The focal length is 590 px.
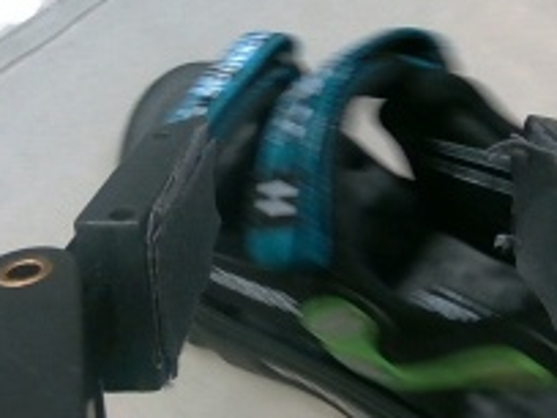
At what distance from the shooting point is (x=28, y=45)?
259 millimetres

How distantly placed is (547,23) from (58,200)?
208 mm

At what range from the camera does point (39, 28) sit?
0.861 feet

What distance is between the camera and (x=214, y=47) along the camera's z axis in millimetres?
252

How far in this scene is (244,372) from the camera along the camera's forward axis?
0.607ft

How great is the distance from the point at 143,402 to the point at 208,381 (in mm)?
21

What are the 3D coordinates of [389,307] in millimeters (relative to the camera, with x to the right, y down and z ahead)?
(25, 22, 131)

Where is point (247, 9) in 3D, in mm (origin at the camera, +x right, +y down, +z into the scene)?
(-14, -89, 261)

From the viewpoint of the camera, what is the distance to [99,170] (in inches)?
9.03

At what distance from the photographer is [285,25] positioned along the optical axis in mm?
254

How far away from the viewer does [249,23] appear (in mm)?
257

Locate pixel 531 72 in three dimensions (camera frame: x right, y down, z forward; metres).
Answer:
(0.101, -0.054, 0.226)

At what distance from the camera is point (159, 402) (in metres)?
0.19

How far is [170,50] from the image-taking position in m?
0.25
